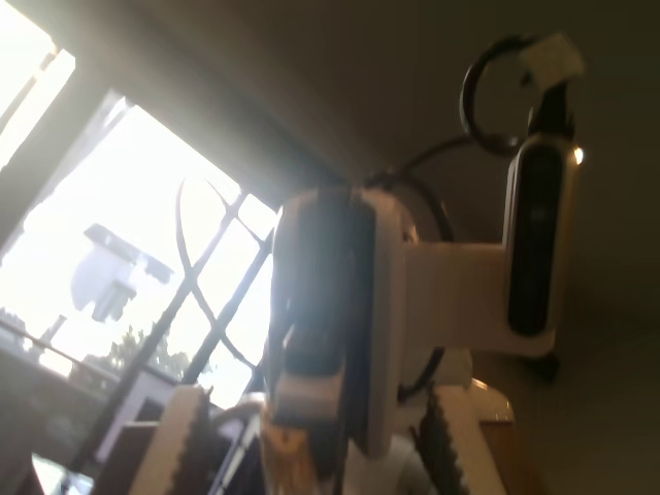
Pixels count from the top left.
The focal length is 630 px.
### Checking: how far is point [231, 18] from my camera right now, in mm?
1906 mm.

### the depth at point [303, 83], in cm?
217.1 cm.

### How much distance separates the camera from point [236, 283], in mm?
2934 mm.

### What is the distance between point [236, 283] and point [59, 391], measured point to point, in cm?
86.6 cm.

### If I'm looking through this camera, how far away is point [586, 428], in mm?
3136 mm.

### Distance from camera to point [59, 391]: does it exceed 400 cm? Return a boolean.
False

